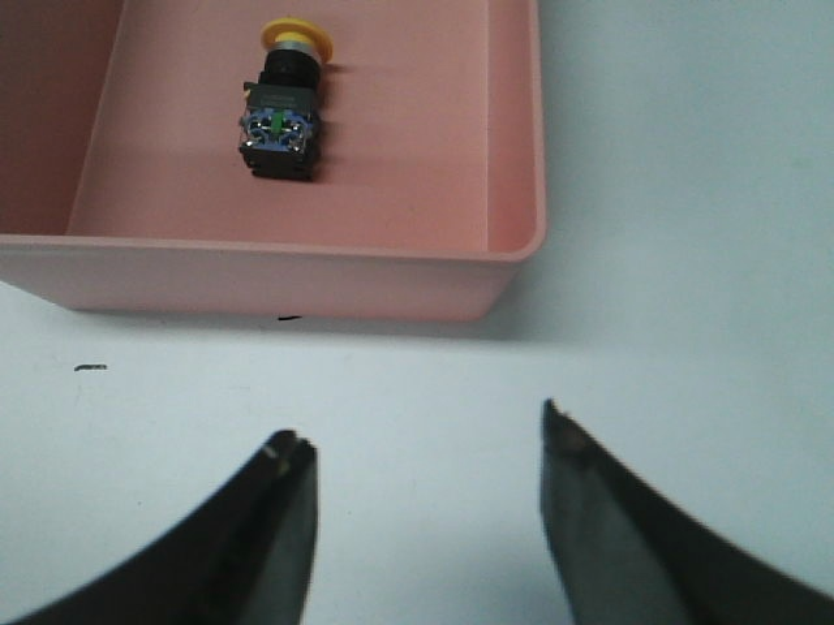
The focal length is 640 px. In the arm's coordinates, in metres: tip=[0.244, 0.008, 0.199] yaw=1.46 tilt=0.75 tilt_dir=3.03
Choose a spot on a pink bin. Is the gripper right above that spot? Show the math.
Pink bin: pixel (134, 208)
Going straight down, the gripper lands at: (432, 528)
Gap right in the image ≈ -0.153 m
Gap up in the image ≈ 0.161 m
Image right, in the arm's axes = (cos(yaw), sin(yaw)) = (cos(1.46), sin(1.46)) = (0.111, 0.994)
Image up, in the arm's axes = (-sin(yaw), cos(yaw)) = (-0.994, 0.111)
Move = gap right × image right + gap up × image up = -0.153 × (0.111, 0.994) + 0.161 × (-0.994, 0.111) = (-0.177, -0.134) m
Target = tip + move = (0.244, 0.008) + (-0.177, -0.134) = (0.067, -0.126) m
Distance to move = √((-0.177)² + (-0.134)²) = 0.222 m
Lined up (within 0.02 m)? 0.222 ≥ 0.02, so no
